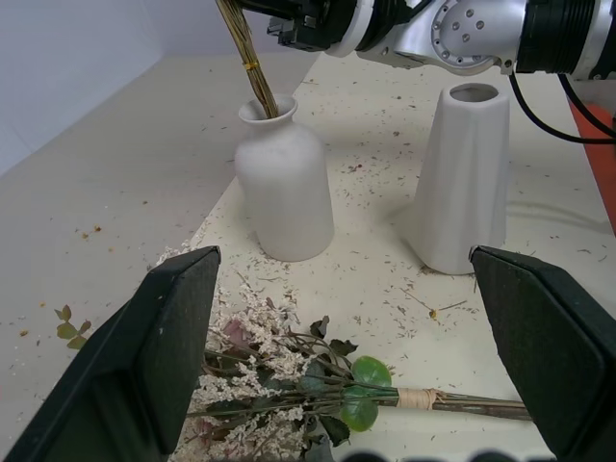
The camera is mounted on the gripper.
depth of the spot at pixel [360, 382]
~224 mm.

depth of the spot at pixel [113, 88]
~768 mm.

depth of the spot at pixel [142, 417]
~64 mm.

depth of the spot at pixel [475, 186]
~256 mm.

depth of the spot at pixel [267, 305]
~239 mm.

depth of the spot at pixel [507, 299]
~86 mm.

